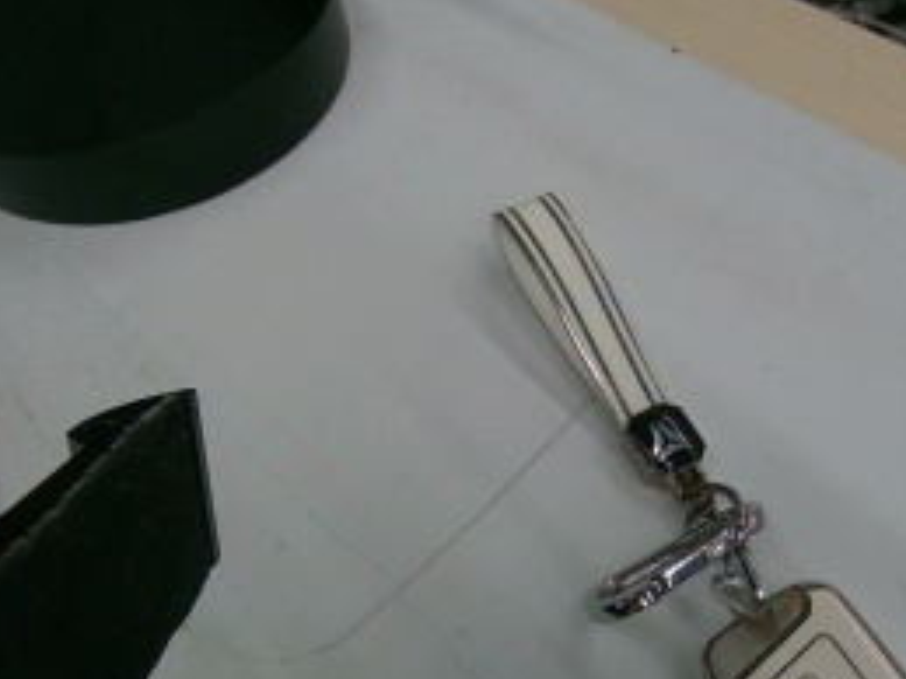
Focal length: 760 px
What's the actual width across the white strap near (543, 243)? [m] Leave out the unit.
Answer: 0.02
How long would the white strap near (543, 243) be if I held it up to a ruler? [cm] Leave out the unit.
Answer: 7
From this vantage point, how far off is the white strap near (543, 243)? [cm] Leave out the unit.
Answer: 20
